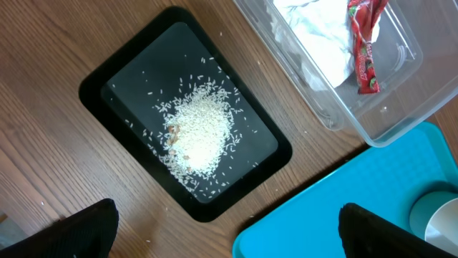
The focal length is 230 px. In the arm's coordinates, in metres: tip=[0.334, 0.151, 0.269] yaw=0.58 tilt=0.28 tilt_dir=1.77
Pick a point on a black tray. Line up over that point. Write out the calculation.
Black tray: pixel (158, 59)
Going straight down, the gripper lands at: (211, 117)
Gap right in the image: about -0.077 m
Gap up in the image: about 0.086 m
Image right, in the arm's axes = (cos(yaw), sin(yaw)) = (cos(0.58), sin(0.58)) = (0.836, 0.548)
Image up, in the arm's axes = (-sin(yaw), cos(yaw)) = (-0.548, 0.836)
Move = gap right * image right + gap up * image up = -0.077 * (0.836, 0.548) + 0.086 * (-0.548, 0.836) = (-0.112, 0.030) m
New position = tip + move = (0.334, 0.151) + (-0.112, 0.030) = (0.222, 0.181) m
Length of the move = sqrt((-0.112)^2 + 0.030^2) = 0.116 m
Already lined up (within 0.02 m)? 0.116 >= 0.02, so no
